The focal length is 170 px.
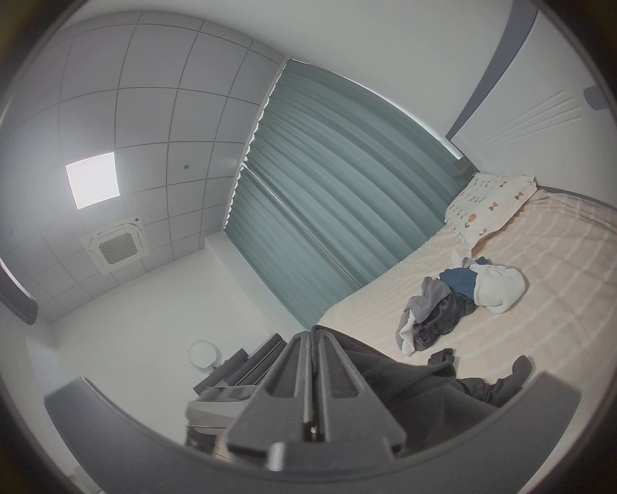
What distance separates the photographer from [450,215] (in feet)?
2.831

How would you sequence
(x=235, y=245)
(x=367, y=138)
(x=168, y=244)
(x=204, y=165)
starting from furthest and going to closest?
(x=235, y=245) → (x=168, y=244) → (x=204, y=165) → (x=367, y=138)

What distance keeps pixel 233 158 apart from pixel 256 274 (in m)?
2.187

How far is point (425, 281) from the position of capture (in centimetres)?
51.3

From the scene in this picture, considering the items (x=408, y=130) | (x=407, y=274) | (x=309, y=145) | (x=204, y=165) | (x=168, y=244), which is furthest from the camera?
(x=168, y=244)

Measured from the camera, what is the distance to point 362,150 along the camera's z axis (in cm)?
148.1

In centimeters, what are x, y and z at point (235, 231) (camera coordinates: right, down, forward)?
(-147.7, -32.8, 322.6)

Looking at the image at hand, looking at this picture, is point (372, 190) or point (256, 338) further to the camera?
point (256, 338)

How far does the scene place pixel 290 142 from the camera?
186.9cm

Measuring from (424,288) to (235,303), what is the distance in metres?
3.267

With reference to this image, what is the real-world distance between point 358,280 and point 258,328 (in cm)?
214.9

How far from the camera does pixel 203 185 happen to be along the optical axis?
221.6 centimetres

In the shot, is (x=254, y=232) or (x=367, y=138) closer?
(x=367, y=138)

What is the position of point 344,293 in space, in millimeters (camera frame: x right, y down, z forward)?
(504, 639, 2250)

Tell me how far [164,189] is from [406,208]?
2927 mm

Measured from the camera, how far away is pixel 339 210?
1.865 metres

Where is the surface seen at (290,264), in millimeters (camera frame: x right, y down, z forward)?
(-268, 270, 2637)

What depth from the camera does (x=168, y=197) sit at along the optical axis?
6.088 ft

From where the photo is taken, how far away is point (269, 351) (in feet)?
8.210

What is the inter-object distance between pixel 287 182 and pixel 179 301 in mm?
2831

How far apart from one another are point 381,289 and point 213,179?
8.846 feet

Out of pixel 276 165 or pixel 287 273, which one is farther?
pixel 287 273

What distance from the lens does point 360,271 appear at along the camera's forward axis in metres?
2.001
